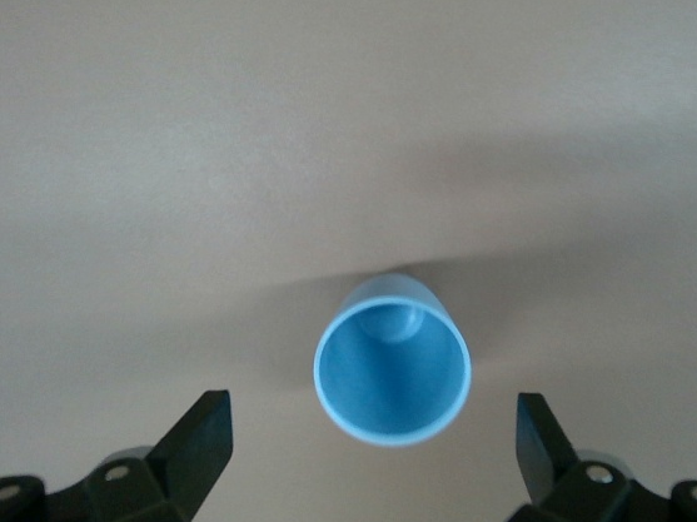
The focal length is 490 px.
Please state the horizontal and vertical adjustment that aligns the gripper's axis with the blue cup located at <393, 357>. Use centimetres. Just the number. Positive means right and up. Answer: 0.3, -3.2
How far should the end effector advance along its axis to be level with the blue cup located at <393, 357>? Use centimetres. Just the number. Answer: 15.9
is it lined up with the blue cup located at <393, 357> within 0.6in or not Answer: no
